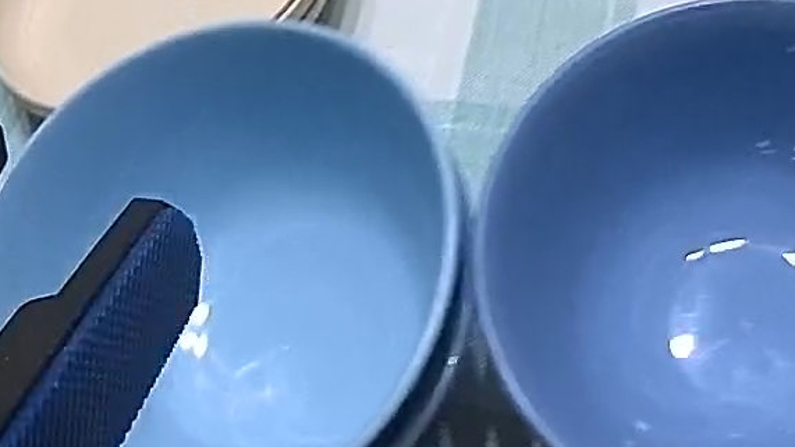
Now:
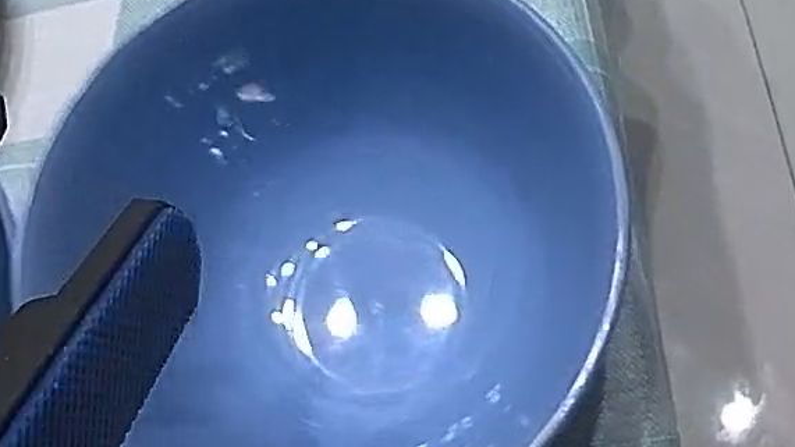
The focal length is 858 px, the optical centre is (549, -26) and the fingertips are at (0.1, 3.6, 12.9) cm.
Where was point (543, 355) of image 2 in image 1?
out of view
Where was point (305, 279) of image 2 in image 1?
[677, 283]
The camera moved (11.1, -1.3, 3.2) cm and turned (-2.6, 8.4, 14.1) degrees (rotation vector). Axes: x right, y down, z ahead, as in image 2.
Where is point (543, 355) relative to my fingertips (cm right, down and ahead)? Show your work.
Same point in image 1: out of view, so can't triangulate
Depth by eye ≈ 20.7 cm
Right of the camera ≈ -0.1 cm
Down from the camera ≈ 9.9 cm
From the fingertips = (right, down, depth) - fingertips = (-0.1, 9.9, 20.7) - (0.1, 3.6, 12.9) = (-0.2, 6.3, 7.8) cm
If I closed now, would that point be between the fingertips? no
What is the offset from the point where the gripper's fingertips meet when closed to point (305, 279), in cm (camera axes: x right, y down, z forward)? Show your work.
Same point in image 1: (677, 283)
Lens distortion: too large to triangulate
Depth by eye ≈ 26.5 cm
Right of the camera ≈ -8.1 cm
Down from the camera ≈ 10.2 cm
From the fingertips = (right, down, depth) - fingertips = (-8.1, 10.2, 26.5) - (0.1, 3.6, 12.9) = (-8.2, 6.6, 13.6) cm
If I closed now, would that point be between the fingertips? no
